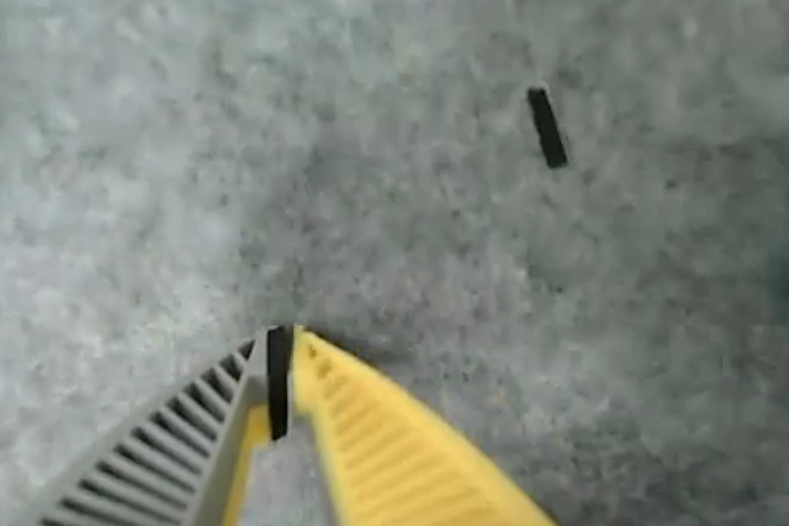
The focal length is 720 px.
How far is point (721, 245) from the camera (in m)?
0.116
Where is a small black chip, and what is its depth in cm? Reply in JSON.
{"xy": [548, 128], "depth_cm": 11.0}
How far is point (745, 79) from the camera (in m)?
0.108
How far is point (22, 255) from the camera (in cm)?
11.6
